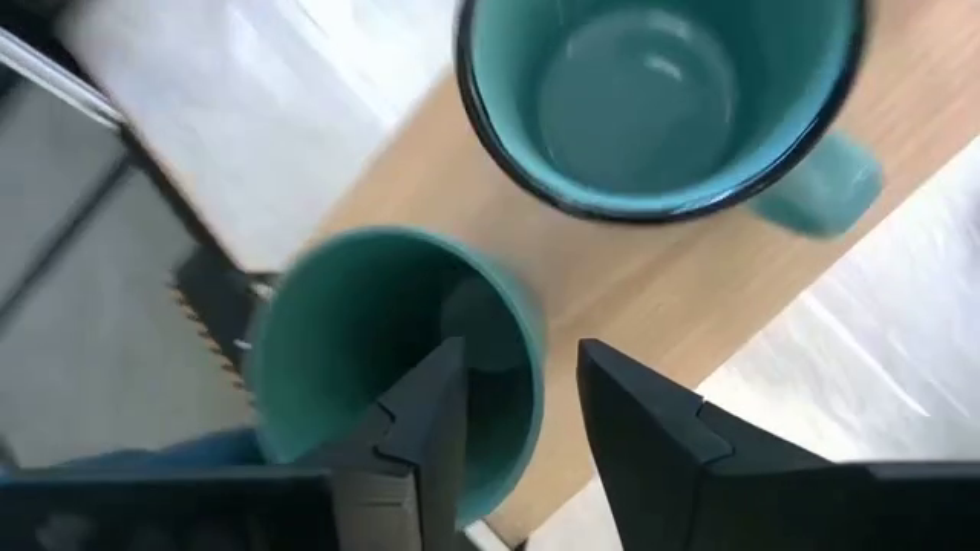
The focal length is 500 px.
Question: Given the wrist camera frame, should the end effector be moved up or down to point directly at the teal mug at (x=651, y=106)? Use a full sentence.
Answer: In the wrist camera frame, the gripper points at the teal mug at (x=651, y=106) by going up.

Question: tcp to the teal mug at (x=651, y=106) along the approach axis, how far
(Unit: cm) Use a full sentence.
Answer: Ignoring sideways offset, the teal mug at (x=651, y=106) is ahead of the fingertips along the approach axis by 13.7 cm.

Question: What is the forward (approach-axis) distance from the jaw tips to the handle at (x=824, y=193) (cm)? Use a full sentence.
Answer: The approach depth from the fingertips to the handle at (x=824, y=193) is about 4.8 cm.

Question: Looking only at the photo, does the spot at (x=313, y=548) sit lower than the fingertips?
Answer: Yes.

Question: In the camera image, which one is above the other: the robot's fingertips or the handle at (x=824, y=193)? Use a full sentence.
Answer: In the camera image, the handle at (x=824, y=193) is above the robot's fingertips.

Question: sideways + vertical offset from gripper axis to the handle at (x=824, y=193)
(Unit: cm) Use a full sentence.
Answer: Before approaching the handle at (x=824, y=193), the arm must first move 8.8 cm right and 2.7 cm up.

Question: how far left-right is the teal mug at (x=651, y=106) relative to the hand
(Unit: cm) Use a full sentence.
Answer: The lateral shift required before the jaws line up with the teal mug at (x=651, y=106) is 6.1 cm right.

